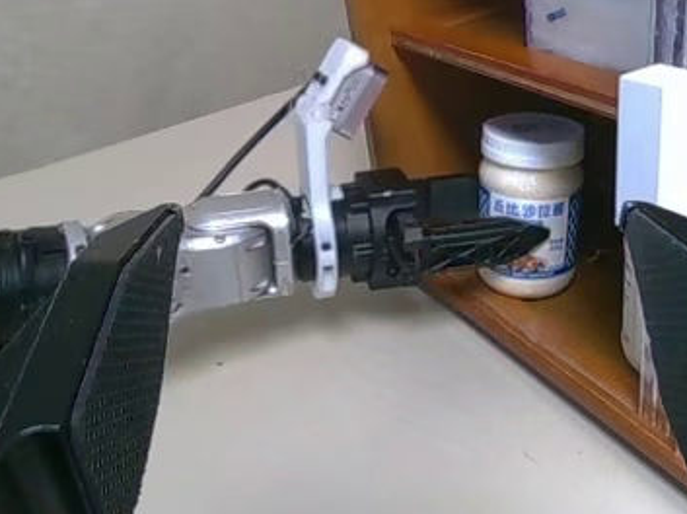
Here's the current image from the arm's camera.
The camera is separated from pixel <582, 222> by 16.9 inches.
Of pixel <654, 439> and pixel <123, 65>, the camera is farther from pixel <123, 65>.
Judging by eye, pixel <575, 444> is 13.7 inches from the camera.
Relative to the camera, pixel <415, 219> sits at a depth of 14.8 inches.
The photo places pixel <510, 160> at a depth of 14.5 inches.
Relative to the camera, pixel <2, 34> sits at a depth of 32.5 inches.
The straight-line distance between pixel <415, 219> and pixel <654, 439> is 5.6 inches.
